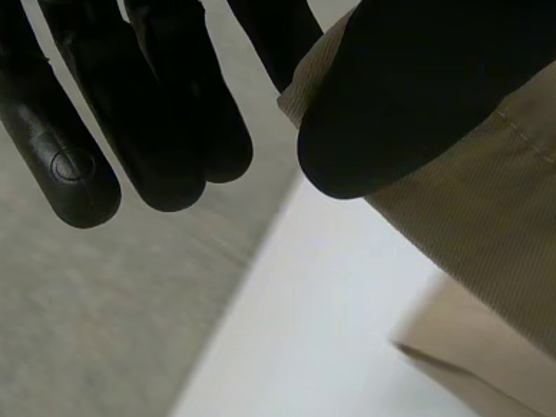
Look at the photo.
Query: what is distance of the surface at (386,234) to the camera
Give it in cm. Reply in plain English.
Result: From the lens, the surface at (386,234) is about 46.3 cm away.
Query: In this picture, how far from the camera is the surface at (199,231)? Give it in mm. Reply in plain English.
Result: The range from the camera to the surface at (199,231) is 666 mm.
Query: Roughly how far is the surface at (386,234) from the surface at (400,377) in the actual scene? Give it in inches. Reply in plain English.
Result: The direct distance between the surface at (386,234) and the surface at (400,377) works out to 5.5 in.
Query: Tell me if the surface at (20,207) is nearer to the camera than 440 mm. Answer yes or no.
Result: no
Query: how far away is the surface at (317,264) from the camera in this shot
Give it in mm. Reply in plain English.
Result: The surface at (317,264) appears at a camera distance of 537 mm.
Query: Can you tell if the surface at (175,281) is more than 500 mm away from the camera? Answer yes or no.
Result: yes
